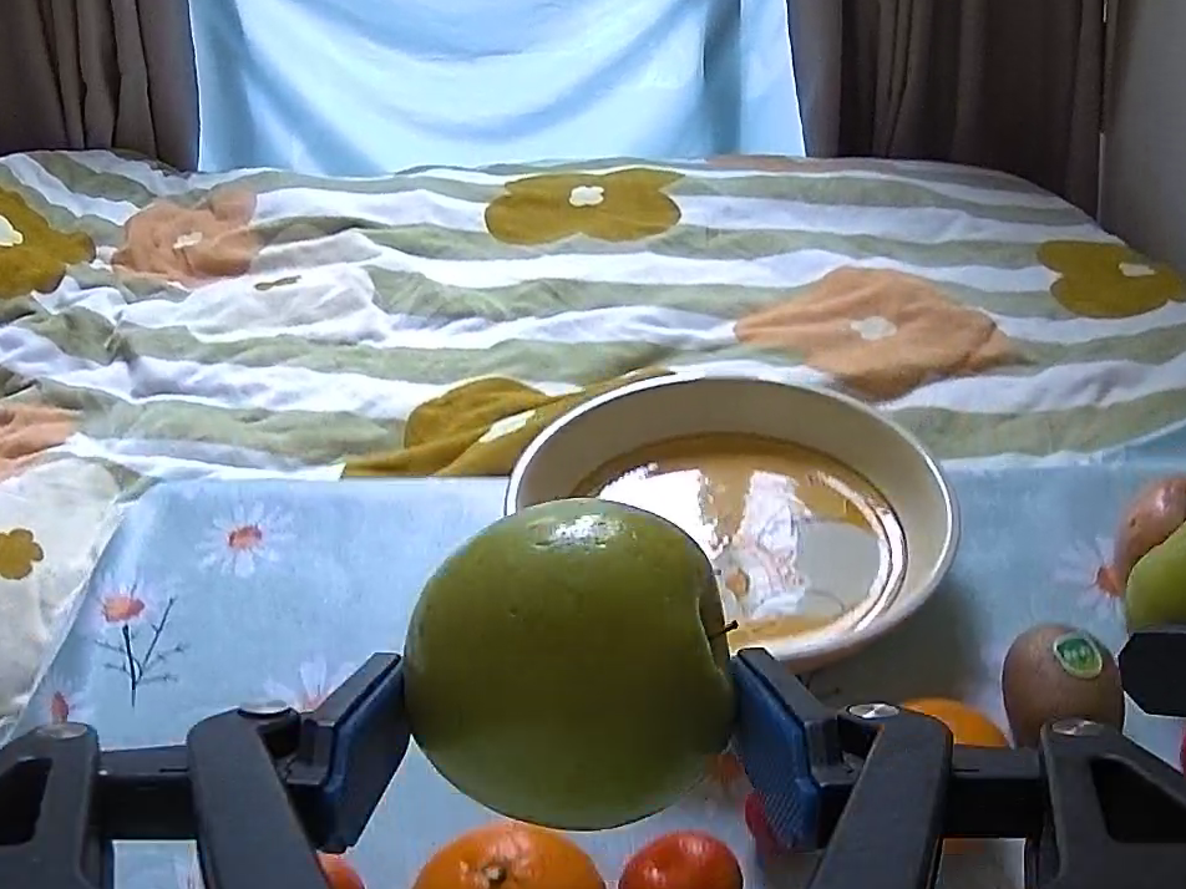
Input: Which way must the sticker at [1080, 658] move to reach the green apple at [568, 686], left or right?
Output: left
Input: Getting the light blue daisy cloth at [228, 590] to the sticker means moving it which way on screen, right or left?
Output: right
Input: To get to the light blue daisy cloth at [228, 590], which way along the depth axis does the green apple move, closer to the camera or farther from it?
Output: farther
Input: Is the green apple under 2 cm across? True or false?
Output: false
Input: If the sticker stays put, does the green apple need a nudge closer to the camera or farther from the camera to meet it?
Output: farther
